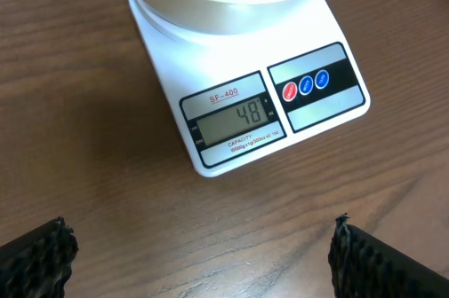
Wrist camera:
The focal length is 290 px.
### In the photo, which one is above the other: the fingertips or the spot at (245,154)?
The spot at (245,154) appears above the fingertips in the photo.

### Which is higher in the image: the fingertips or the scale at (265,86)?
In the image, the scale at (265,86) appears higher than the fingertips.

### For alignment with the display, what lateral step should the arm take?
From here, 2.9 cm to the right.

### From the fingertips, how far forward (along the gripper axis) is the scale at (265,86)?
14.5 cm forward.

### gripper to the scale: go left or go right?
From what I can see, right.

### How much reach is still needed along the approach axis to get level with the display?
The display is 13.1 cm ahead.

